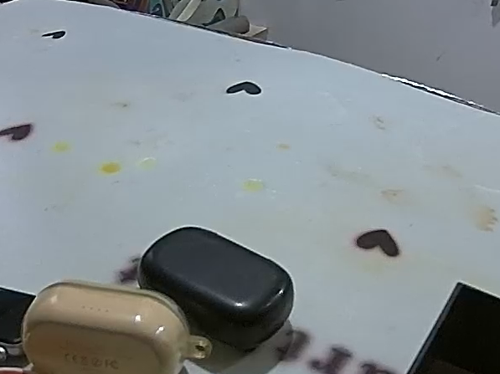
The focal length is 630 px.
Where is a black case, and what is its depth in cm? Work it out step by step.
Location: (229, 289)
Edges: (146, 252), (285, 321)
Size in the image = √((285 - 146)² + (321 - 252)²) = 155 px
Real size ≈ 7.7 cm
Distance = focal length · real size / size in the image = 630 · 7.7 / 155 = 31.3 cm
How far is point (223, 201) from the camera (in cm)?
39.8
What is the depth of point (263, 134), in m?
0.466
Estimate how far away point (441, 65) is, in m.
1.152
